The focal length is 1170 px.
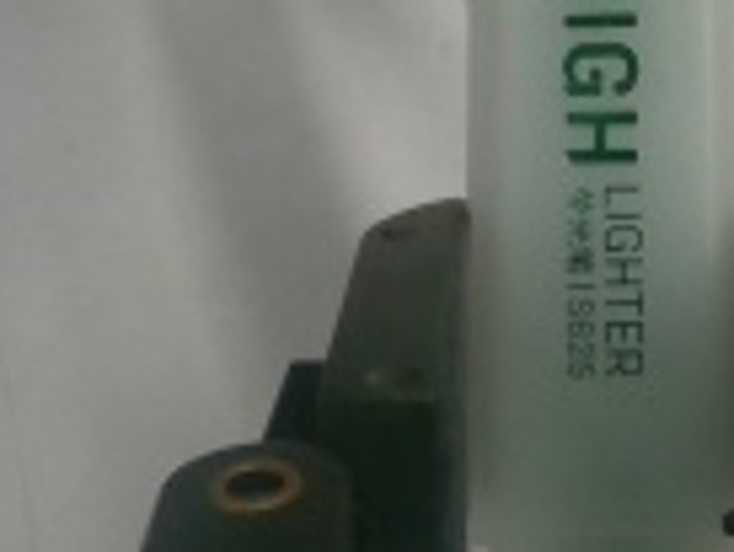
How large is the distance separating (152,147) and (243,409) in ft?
0.17

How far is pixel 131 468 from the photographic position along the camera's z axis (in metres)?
0.17

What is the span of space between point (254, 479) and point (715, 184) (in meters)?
0.04

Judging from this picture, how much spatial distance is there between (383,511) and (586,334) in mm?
21

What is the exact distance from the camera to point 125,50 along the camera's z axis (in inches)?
8.31

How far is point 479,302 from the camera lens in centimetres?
8.6

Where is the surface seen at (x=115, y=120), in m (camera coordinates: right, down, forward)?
(-0.042, -0.027, 0.203)

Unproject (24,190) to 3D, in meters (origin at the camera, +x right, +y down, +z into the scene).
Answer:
(-0.054, -0.014, 0.195)

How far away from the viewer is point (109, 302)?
0.18m

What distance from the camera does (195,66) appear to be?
20.9 cm

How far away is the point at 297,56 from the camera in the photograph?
211 millimetres

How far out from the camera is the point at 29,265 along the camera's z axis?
18.8 cm

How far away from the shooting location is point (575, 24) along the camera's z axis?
0.08 meters

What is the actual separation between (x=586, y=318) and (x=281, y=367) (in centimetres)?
10.0

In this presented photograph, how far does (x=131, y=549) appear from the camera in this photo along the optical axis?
0.16 metres

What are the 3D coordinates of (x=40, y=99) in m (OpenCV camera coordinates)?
(-0.055, -0.030, 0.205)
